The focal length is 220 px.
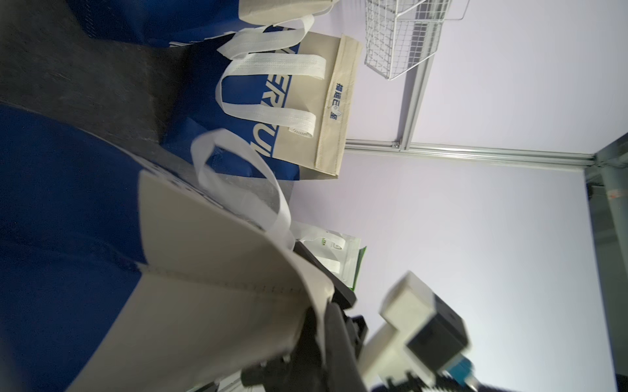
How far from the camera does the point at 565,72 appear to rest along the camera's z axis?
1.613 feet

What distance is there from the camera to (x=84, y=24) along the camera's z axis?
21.9cm

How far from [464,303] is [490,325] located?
3.10 inches

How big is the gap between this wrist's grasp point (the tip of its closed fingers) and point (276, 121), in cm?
22.2

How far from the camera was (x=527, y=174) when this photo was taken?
0.73 metres

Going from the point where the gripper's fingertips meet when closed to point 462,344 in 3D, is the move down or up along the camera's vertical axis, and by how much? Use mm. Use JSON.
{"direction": "down", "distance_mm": 27}

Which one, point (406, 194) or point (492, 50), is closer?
point (492, 50)

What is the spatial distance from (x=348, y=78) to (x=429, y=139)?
59.3 centimetres

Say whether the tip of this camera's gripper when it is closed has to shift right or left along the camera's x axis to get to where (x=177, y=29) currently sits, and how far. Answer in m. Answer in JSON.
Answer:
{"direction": "left", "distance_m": 0.127}

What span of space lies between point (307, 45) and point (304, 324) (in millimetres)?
326

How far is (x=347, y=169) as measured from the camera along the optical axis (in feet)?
2.86

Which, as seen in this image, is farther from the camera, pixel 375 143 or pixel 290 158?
pixel 375 143

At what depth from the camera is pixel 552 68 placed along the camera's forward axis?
492mm

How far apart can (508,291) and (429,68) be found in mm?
631

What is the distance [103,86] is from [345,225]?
691 mm

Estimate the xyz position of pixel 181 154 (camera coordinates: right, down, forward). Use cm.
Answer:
(-20.8, -5.6, 33.8)

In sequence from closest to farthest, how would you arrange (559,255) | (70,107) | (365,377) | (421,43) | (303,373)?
(303,373) < (365,377) < (70,107) < (421,43) < (559,255)

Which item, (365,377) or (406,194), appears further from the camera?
(406,194)

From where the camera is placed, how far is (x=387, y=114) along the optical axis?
727 mm

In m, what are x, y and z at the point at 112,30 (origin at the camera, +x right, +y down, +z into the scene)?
(-0.201, -0.150, 0.216)

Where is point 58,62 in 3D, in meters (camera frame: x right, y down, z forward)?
(-0.247, -0.117, 0.210)

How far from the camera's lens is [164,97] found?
313 millimetres

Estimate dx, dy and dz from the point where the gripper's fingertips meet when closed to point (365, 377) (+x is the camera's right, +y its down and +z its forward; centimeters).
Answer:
(3.2, 6.5, 5.2)

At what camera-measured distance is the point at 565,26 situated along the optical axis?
1.385 ft

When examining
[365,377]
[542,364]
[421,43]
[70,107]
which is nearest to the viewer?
[365,377]

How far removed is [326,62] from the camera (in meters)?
0.30

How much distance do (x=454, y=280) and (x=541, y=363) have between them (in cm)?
26.0
